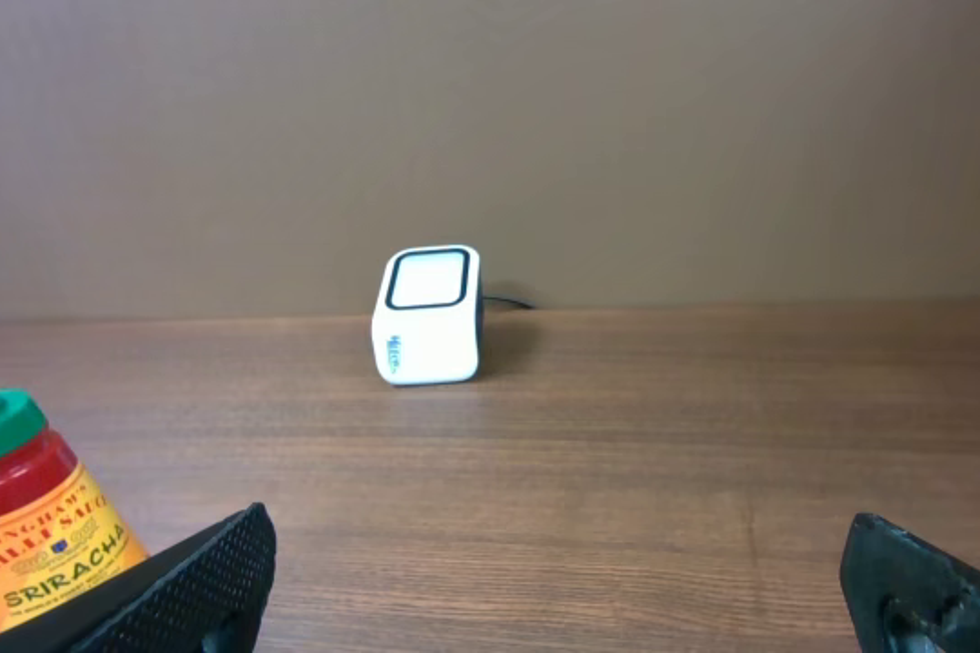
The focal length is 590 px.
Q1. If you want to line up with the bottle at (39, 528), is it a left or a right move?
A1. Left

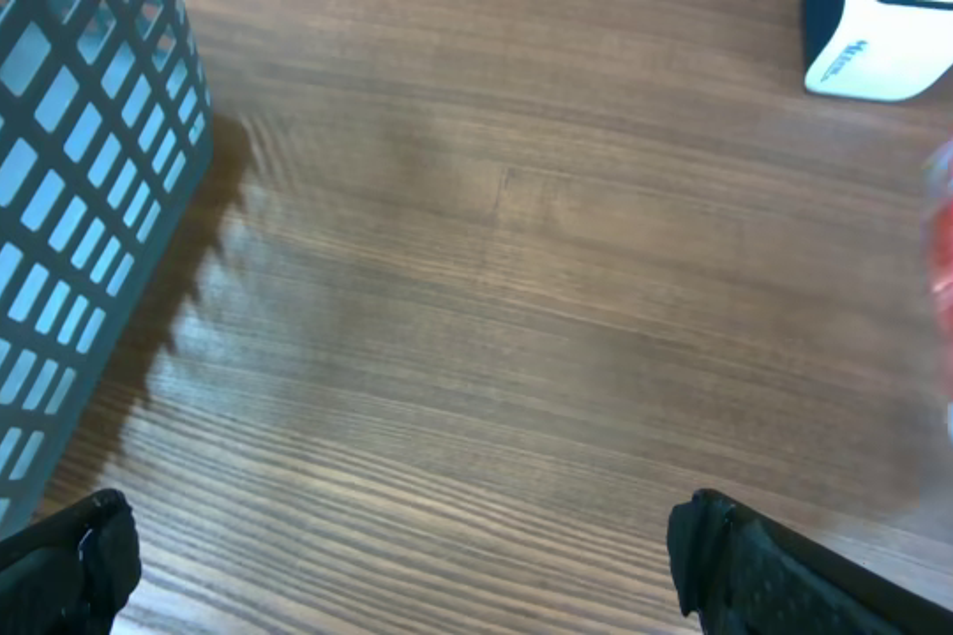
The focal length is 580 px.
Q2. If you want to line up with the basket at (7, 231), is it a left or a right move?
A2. Left

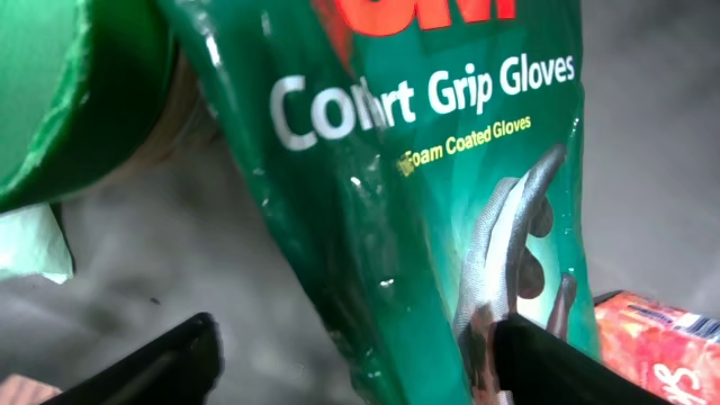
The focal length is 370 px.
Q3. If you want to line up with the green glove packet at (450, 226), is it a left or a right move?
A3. Right

